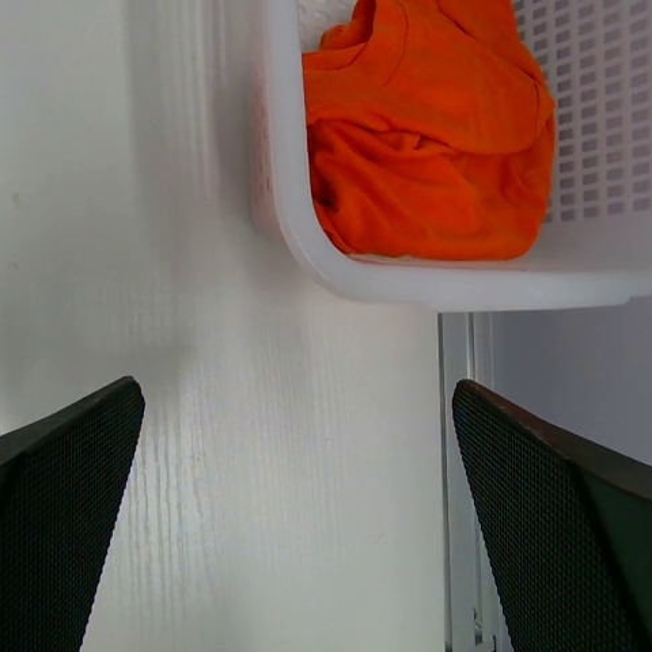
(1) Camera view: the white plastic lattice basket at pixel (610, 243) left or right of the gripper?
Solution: right
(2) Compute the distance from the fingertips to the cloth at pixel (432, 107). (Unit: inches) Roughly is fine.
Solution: 7
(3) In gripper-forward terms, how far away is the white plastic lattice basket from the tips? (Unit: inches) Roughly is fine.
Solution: 6
